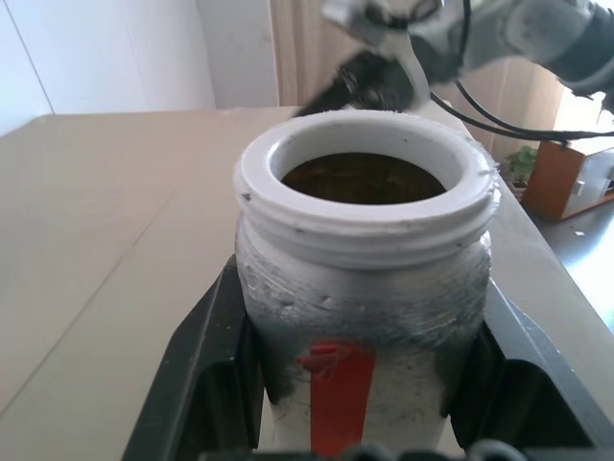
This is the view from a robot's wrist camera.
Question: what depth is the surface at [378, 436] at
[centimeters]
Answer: 7.0

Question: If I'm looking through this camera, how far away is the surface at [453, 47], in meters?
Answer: 0.289

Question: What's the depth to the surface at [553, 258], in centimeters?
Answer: 31.1

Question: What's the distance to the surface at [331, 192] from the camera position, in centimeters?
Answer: 7.5

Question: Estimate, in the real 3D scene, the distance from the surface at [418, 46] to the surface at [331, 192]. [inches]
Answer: 9.9

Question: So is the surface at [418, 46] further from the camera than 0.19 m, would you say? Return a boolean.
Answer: True

